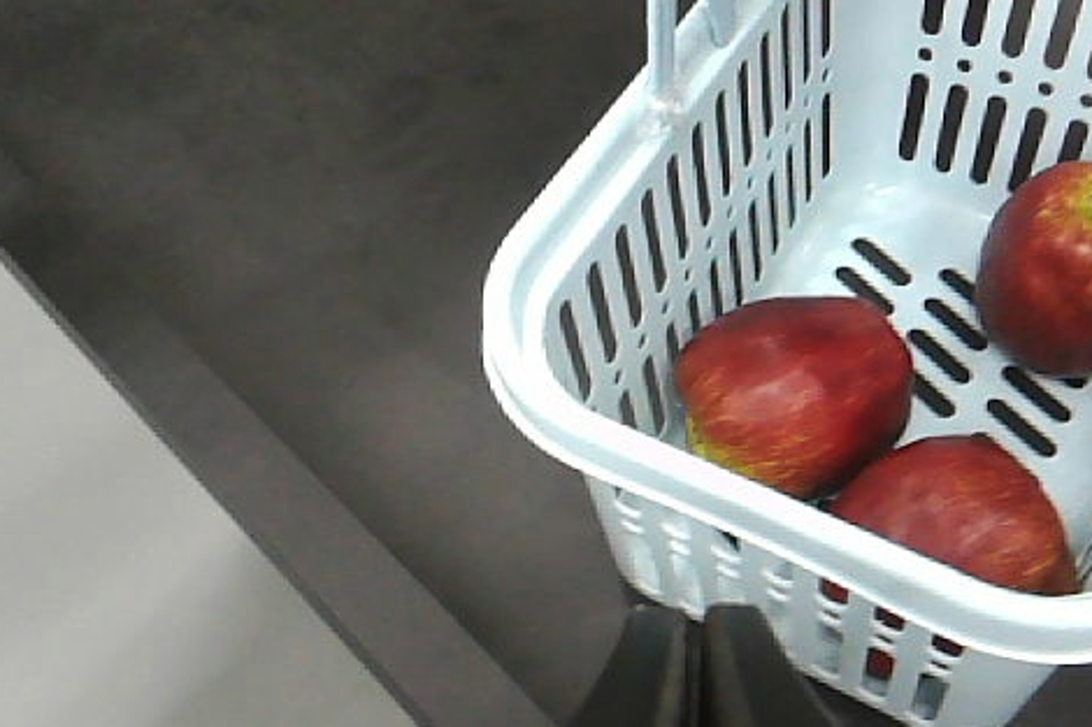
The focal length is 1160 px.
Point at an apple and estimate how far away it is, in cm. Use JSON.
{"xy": [1081, 254], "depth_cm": 39.5}
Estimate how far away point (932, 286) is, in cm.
48.4
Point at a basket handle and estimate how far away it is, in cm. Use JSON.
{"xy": [663, 70], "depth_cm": 32.8}
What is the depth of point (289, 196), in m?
0.552
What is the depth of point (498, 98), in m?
0.576
